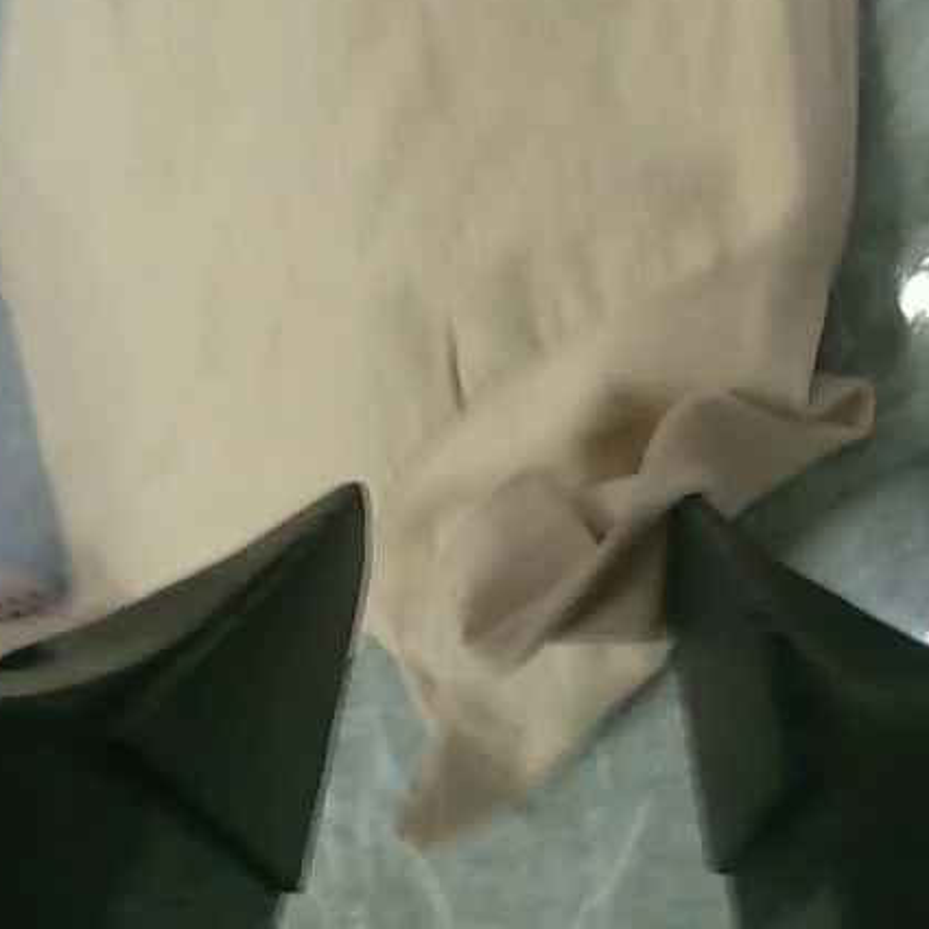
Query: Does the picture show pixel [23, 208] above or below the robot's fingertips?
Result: above
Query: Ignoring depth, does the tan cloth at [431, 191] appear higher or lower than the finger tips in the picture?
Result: higher
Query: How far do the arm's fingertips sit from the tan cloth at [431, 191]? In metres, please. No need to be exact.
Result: approximately 0.12 m
